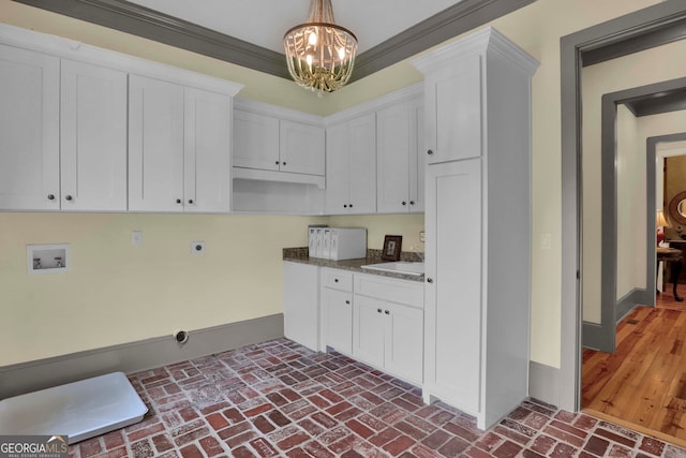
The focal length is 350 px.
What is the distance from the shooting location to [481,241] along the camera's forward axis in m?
2.18

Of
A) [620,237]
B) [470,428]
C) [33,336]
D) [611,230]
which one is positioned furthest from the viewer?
[620,237]

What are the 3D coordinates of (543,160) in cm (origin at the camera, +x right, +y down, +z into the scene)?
(143, -49, 252)

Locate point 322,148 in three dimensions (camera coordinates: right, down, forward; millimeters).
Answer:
(-226, -869, 3834)

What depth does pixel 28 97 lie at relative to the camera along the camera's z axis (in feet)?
7.31

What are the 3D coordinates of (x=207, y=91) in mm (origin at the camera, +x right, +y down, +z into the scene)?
(-1108, -1121, 2898)

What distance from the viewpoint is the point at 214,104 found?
294 cm

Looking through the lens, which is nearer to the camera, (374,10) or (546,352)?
(546,352)

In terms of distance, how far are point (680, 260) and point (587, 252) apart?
382 cm

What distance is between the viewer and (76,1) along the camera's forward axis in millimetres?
2717

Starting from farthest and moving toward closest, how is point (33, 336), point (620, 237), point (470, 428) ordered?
point (620, 237) > point (33, 336) > point (470, 428)

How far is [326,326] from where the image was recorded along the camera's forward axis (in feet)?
11.1

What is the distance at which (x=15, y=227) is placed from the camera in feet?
8.27

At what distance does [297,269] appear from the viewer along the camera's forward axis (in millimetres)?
3717

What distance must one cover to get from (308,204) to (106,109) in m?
2.11

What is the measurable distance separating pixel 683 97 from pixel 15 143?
20.7ft

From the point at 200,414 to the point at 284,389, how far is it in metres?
0.61

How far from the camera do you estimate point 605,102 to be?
138 inches

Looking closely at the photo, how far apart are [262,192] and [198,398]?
203 centimetres

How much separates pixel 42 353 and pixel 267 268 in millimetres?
1923

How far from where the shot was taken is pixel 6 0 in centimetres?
252

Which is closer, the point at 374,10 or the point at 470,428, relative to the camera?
the point at 470,428

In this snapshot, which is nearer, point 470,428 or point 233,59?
point 470,428
